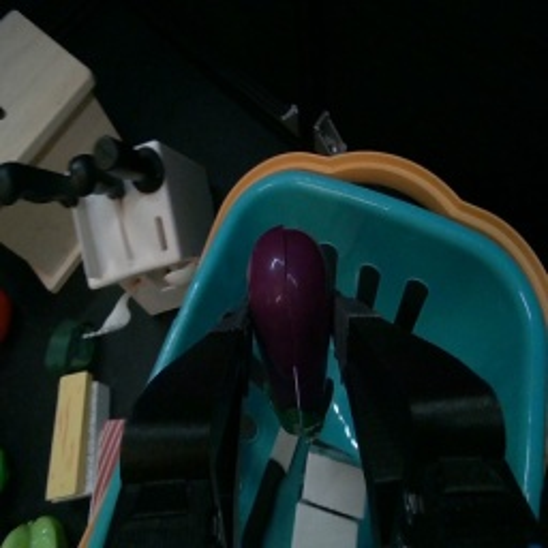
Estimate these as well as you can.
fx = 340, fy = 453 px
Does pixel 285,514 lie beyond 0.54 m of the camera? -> no
